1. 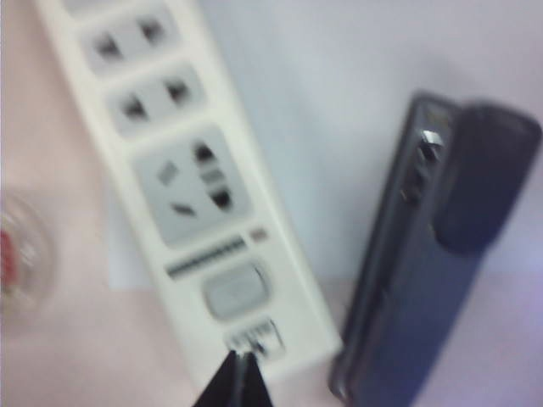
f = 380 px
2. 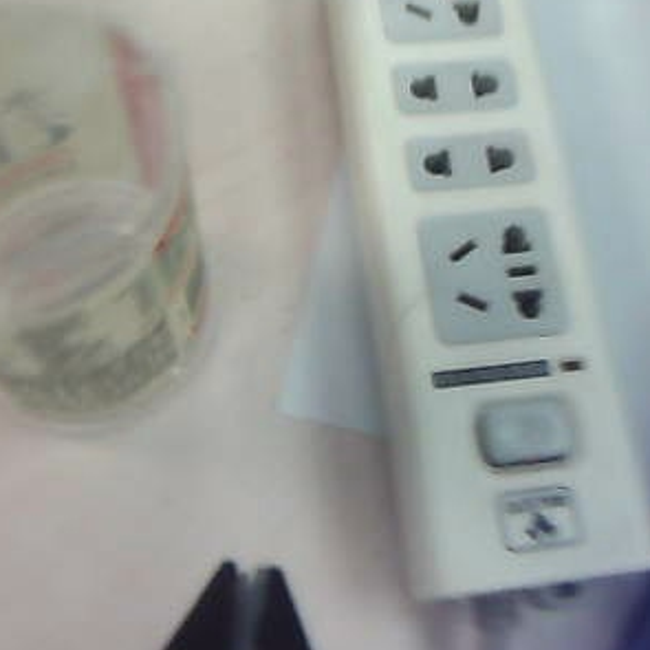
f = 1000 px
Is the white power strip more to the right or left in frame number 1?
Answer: left
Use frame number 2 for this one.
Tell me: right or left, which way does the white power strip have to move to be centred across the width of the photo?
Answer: left
